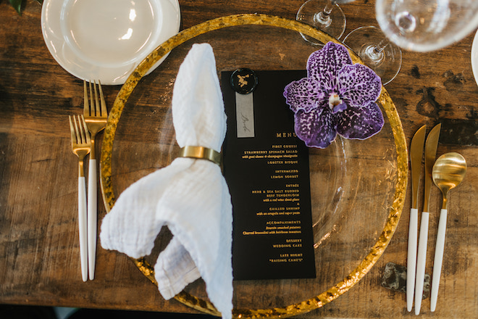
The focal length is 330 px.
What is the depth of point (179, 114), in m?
0.31
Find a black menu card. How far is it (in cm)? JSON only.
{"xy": [267, 182], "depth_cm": 35.6}
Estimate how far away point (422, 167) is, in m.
0.39
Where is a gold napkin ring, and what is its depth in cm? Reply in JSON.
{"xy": [200, 154], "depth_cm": 30.2}
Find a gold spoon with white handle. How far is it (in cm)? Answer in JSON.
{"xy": [445, 183], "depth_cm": 38.1}
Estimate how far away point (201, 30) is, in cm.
36.1
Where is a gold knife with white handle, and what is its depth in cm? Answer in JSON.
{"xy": [425, 215], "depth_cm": 37.9}
